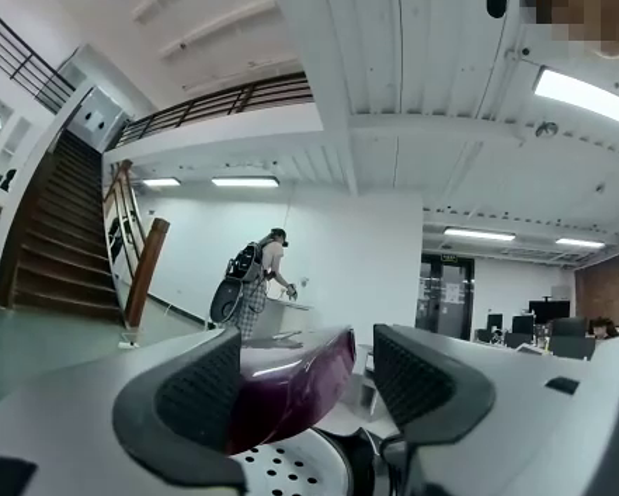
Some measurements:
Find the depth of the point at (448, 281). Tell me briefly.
The depth of the point at (448, 281) is 4.683 metres.
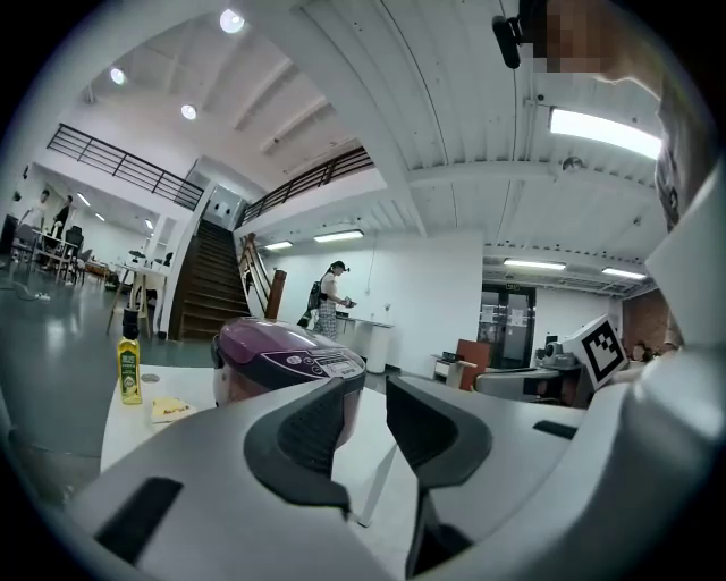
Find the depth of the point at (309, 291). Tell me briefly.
The depth of the point at (309, 291) is 4.062 metres.
